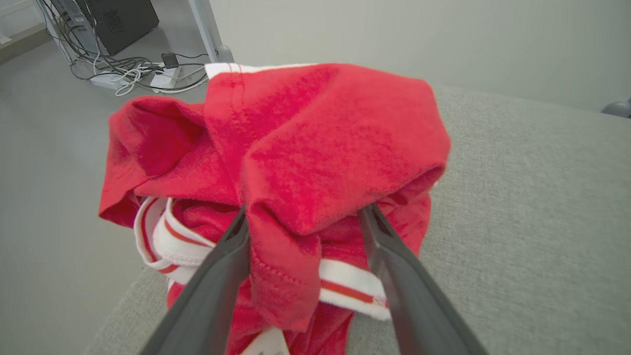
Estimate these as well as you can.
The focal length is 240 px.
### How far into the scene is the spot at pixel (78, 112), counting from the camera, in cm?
103.6 cm.

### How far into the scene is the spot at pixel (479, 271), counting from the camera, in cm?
13.8 cm.

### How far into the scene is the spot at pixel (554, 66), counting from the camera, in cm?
45.4 cm.

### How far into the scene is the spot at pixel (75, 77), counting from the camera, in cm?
130.7 cm.

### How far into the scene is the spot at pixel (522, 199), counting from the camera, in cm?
16.6 cm.

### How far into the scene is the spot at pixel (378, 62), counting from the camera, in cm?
58.9 cm.

